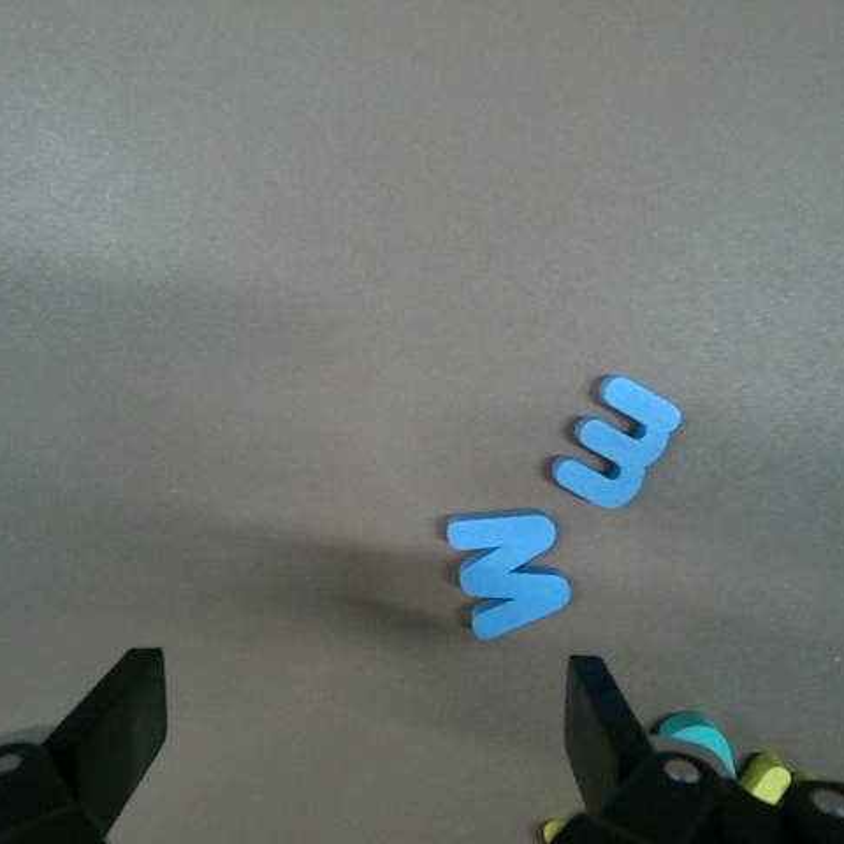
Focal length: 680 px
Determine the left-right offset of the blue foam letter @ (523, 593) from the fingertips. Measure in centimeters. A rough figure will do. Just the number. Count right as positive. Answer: 4
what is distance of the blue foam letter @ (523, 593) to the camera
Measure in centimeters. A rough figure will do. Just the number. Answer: 21
